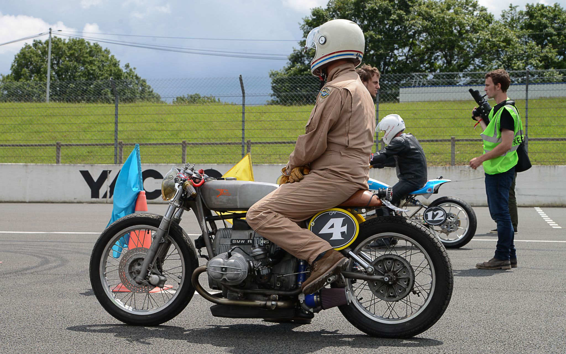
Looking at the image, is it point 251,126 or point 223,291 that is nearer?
point 223,291

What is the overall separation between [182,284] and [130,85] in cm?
1251

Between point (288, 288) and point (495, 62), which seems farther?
point (495, 62)

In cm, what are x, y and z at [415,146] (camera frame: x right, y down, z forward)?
(170, -39, 729)

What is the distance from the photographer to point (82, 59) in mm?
76062

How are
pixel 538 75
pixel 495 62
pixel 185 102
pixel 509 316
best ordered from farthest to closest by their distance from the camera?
1. pixel 495 62
2. pixel 185 102
3. pixel 538 75
4. pixel 509 316

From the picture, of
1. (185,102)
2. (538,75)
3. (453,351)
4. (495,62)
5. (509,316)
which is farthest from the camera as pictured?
(495,62)

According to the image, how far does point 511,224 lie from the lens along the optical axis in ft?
19.9

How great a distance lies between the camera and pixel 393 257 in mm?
3758

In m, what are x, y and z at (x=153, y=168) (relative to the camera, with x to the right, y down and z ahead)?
(-3.21, -0.22, 14.07)

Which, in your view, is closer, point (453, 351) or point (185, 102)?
point (453, 351)

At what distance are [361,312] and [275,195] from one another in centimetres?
98

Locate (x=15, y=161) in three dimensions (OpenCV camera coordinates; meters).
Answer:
(-9.77, -0.56, 20.80)

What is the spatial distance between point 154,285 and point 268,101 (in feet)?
36.5

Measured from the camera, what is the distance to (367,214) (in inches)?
316

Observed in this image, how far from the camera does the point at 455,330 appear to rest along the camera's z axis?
3.94 meters

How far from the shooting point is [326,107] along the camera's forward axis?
11.8 feet

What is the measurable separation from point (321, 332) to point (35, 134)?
22.0 meters

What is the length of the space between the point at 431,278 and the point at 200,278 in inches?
107

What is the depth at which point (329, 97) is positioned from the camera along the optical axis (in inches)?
142

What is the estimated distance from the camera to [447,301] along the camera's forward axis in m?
3.62

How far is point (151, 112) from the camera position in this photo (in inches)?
693

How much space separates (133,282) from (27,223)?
6765 mm
